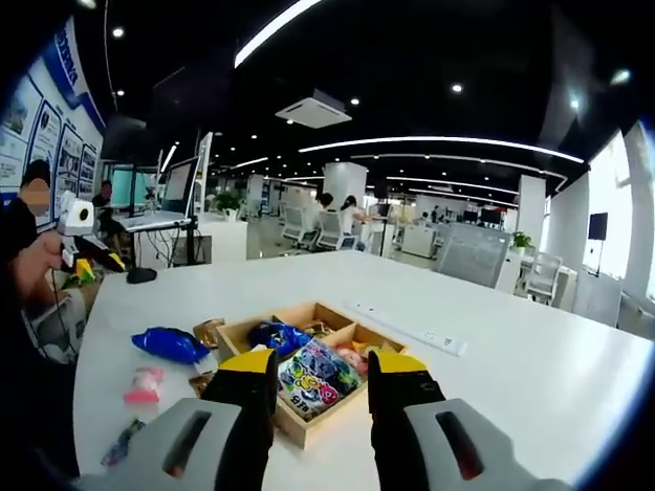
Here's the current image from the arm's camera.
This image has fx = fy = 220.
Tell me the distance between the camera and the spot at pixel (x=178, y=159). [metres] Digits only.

4.68

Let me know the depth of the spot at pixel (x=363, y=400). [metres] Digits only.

0.21

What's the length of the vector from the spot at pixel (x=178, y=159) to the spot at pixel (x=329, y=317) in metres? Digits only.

6.41

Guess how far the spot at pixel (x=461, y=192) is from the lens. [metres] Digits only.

4.94

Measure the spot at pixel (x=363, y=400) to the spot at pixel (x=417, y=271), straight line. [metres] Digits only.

0.78

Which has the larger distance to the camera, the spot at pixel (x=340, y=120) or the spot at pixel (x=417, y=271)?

spot at pixel (x=340, y=120)

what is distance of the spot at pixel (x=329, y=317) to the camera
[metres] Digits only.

0.39

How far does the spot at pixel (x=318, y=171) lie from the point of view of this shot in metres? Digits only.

5.50

